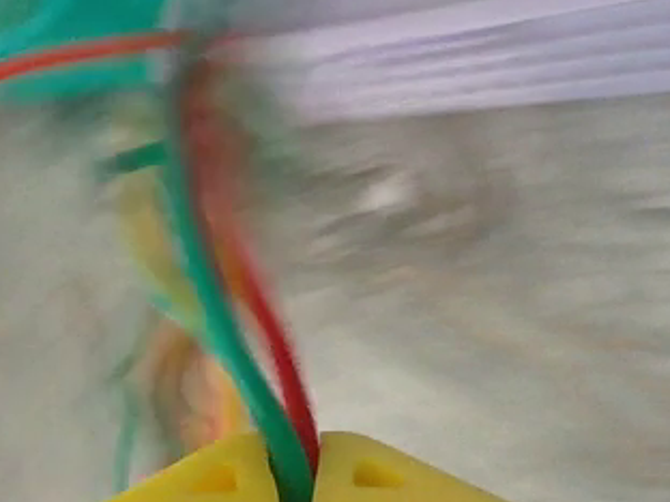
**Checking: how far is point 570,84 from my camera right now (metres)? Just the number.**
0.299

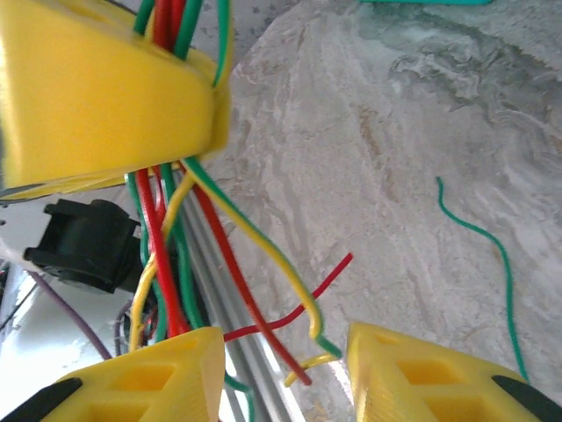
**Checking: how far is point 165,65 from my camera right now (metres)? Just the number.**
0.063

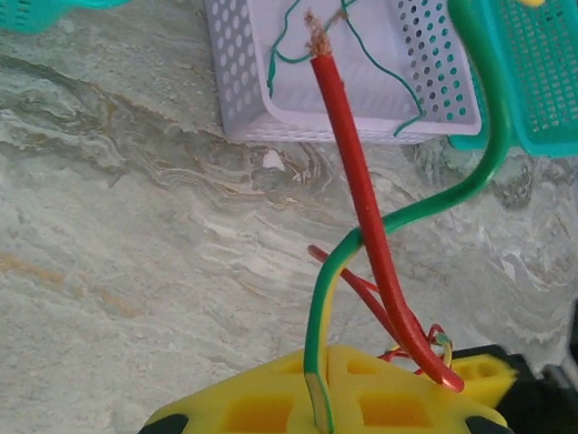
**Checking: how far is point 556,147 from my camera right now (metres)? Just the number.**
0.457

